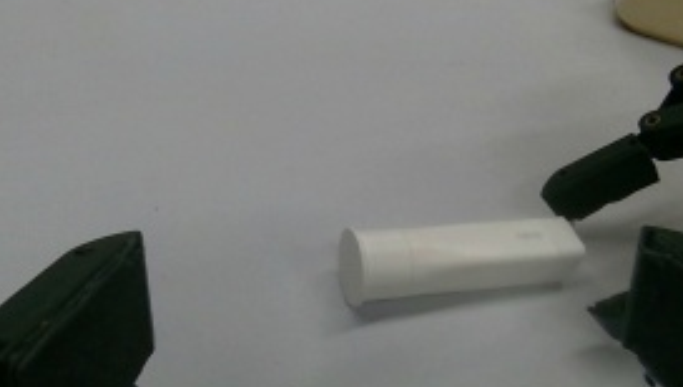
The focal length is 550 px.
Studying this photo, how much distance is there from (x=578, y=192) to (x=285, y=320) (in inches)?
4.97

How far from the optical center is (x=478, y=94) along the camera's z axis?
312 mm

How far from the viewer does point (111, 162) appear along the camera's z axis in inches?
9.11

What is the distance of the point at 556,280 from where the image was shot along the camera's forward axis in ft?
0.69

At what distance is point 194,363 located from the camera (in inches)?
6.66

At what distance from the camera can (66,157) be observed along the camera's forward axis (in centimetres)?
22.9

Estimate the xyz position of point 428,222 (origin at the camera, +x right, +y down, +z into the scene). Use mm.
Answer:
(36, 12, 231)

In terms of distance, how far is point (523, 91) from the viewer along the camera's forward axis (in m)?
0.32

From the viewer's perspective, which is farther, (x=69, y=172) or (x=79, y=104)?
(x=79, y=104)

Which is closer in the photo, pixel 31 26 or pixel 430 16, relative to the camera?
pixel 31 26

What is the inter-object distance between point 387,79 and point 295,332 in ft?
0.57

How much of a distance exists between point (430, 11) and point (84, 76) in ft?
0.75

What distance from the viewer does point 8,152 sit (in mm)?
227

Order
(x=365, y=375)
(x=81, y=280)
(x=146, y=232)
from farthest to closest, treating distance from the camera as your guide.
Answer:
(x=146, y=232) → (x=365, y=375) → (x=81, y=280)

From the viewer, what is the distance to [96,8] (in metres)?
0.32

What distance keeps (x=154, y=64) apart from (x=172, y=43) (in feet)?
0.08

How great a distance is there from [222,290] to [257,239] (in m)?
0.03

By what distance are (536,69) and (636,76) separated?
69 mm

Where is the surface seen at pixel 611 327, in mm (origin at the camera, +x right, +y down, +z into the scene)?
(90, 45, 181)

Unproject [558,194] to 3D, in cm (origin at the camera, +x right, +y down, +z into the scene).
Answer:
(8.7, 0.1, 22.0)

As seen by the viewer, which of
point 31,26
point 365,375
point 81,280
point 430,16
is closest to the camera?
point 81,280

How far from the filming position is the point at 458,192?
0.813 feet
